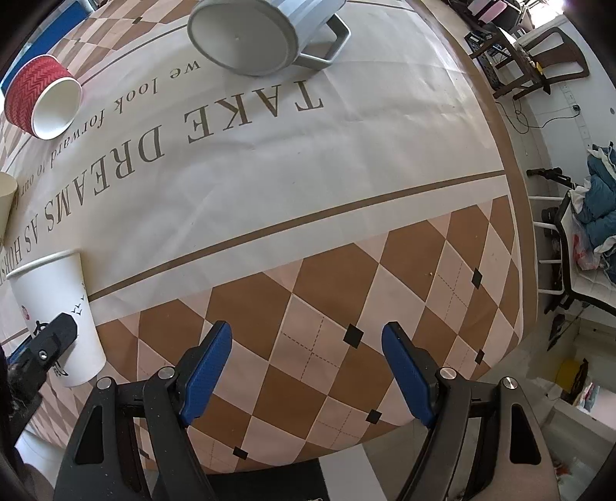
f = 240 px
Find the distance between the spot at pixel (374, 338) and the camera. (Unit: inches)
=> around 5.1 in
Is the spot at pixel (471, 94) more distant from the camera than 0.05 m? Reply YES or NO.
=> YES
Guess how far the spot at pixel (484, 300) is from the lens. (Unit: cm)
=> around 14.0 cm
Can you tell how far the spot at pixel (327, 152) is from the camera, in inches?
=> around 4.7 in
